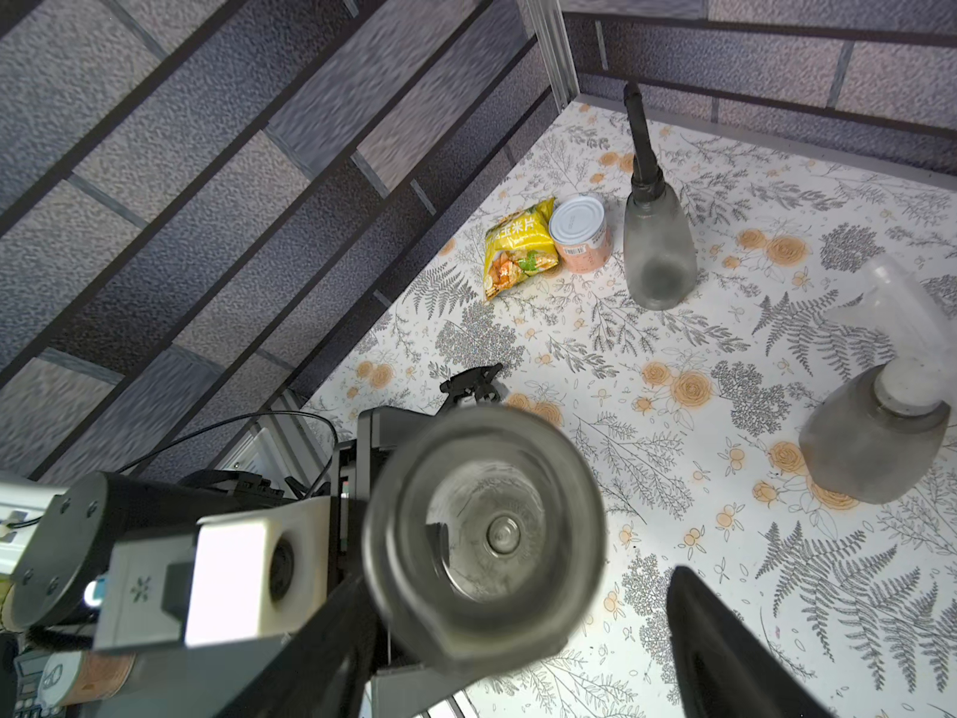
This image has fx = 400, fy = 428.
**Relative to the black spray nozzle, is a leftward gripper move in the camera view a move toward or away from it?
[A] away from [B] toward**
A

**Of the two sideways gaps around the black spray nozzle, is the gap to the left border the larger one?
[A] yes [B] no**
A

